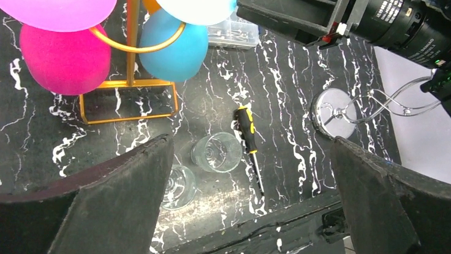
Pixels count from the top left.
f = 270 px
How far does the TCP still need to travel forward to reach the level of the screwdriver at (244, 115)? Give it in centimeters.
27.4 centimeters
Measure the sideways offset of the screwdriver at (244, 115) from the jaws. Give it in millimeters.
left 21 millimeters
